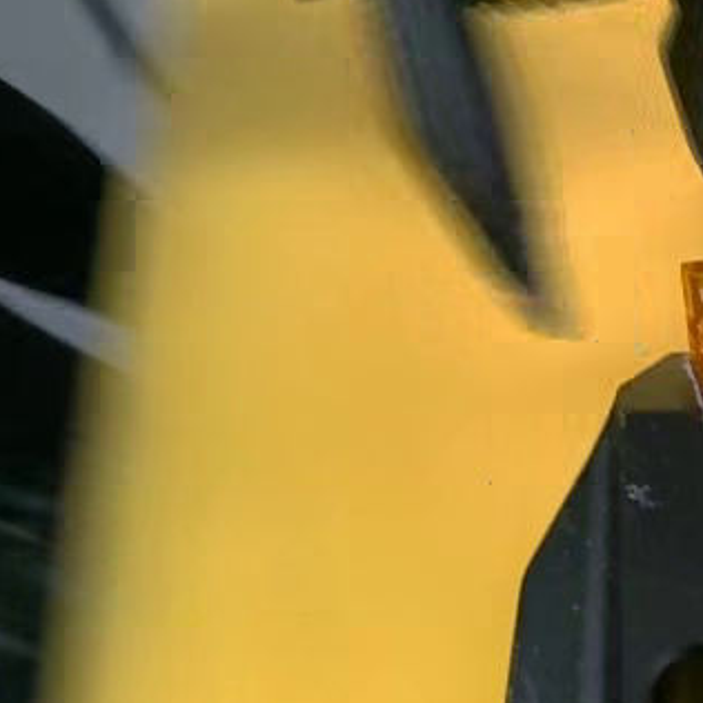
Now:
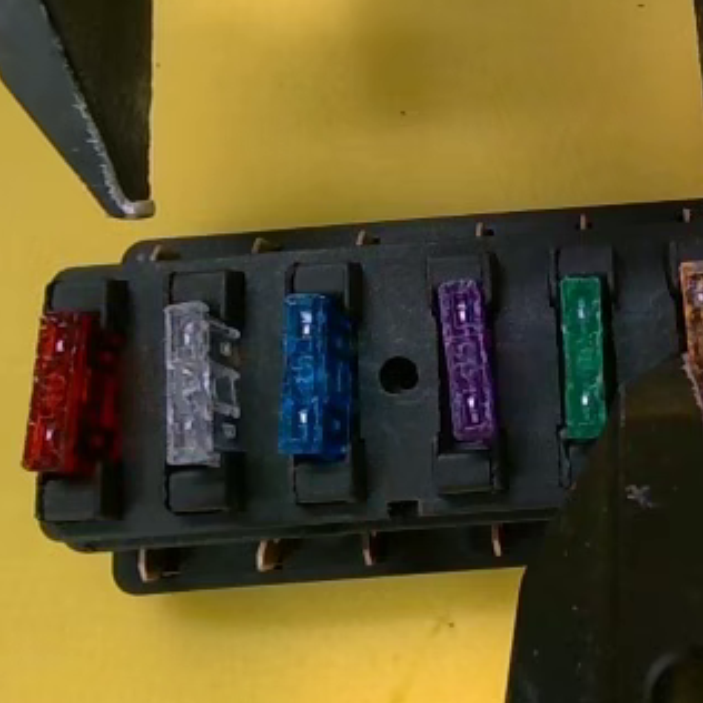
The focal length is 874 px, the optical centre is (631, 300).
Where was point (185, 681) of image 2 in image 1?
out of view
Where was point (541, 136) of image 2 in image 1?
out of view
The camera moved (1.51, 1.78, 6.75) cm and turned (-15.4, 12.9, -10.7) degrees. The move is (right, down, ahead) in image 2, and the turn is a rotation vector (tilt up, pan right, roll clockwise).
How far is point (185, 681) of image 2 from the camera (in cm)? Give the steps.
Match in image 1: out of view, so can't triangulate
Estimated depth ≈ 12.2 cm
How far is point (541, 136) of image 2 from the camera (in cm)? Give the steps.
Match in image 1: out of view, so can't triangulate
Estimated depth ≈ 14.0 cm
